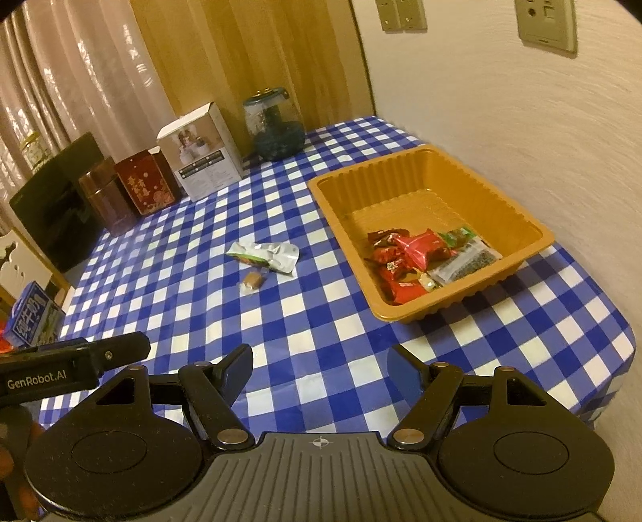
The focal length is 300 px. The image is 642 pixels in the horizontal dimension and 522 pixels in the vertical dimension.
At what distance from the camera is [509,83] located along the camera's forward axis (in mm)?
267

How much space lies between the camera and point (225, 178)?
0.63 m

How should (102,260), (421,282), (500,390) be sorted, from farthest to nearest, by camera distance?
(102,260) → (421,282) → (500,390)

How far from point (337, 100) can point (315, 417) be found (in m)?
0.74

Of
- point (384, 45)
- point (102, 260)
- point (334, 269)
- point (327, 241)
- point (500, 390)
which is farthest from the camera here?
point (102, 260)

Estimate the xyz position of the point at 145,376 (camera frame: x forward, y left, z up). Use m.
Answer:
(0.075, 0.052, -0.029)

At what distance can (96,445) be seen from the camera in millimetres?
42

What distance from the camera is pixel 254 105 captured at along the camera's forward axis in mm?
556

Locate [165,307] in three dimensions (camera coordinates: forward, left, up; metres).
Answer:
(0.417, 0.238, -0.045)

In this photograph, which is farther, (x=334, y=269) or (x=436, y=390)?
(x=334, y=269)

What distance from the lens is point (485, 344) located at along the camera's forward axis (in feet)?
0.83

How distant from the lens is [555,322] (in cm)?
24.0

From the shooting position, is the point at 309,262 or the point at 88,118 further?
the point at 88,118

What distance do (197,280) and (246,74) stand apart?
515mm

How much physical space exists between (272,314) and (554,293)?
333 millimetres

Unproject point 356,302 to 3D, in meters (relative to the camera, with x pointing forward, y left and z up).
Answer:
(0.333, -0.040, -0.027)

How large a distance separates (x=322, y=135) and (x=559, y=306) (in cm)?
66.0

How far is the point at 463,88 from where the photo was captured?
1.187 ft

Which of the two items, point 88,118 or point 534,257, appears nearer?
point 534,257

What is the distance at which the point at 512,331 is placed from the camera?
253 millimetres

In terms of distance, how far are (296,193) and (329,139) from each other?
239 millimetres

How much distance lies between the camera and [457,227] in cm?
37.2

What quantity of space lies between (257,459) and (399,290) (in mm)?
252
